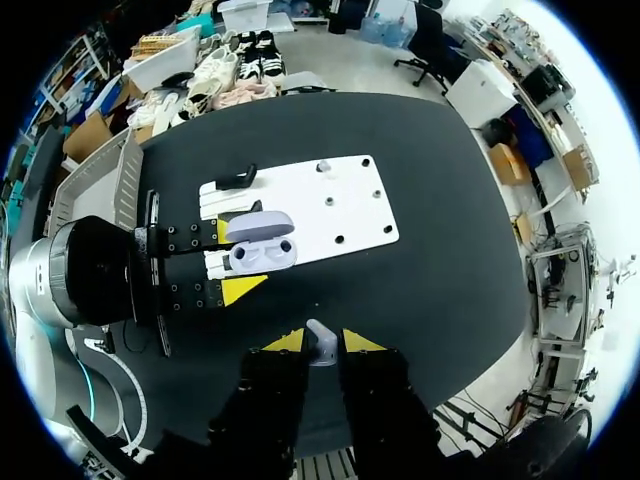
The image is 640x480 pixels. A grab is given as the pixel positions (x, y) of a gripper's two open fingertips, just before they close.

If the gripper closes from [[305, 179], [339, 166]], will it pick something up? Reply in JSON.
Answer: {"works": true}

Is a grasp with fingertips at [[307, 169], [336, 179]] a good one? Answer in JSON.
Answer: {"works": true}

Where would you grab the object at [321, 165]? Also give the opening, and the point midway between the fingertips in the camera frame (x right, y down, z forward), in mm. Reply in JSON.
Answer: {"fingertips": [[313, 159], [331, 186]], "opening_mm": 56, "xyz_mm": [-3, -123, 314]}

